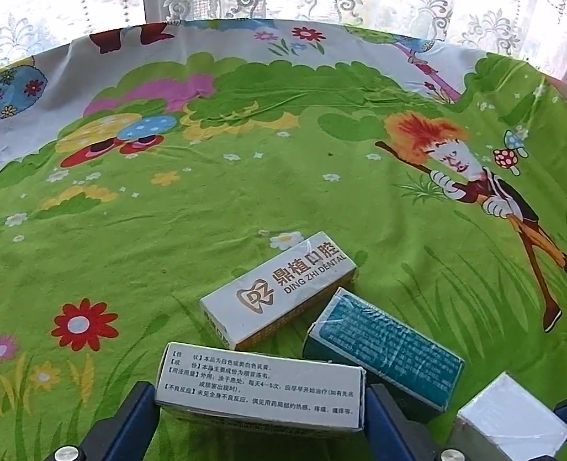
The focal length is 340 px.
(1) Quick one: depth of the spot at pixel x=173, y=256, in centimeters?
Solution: Somewhere near 19.2 cm.
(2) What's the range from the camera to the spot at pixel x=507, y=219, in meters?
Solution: Around 0.253 m.
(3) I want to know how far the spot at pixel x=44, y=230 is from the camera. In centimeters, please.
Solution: It's 19.9 cm away.
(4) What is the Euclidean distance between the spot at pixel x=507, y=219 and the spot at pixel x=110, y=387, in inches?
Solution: ~12.4 in
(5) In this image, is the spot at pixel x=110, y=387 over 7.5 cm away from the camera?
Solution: yes
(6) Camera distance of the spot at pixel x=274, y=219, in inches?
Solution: Close to 8.6 in.
